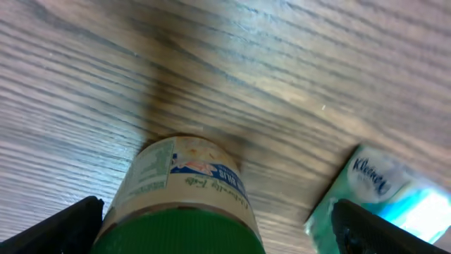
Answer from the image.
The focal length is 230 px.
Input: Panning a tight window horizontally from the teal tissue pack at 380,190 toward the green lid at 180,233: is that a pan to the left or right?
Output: left
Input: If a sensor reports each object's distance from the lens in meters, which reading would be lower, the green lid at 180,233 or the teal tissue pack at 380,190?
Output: the green lid
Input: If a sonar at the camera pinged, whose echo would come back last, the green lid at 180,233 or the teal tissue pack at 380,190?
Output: the teal tissue pack
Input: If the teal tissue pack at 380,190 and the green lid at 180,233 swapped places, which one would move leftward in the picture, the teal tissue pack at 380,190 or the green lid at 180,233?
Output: the teal tissue pack
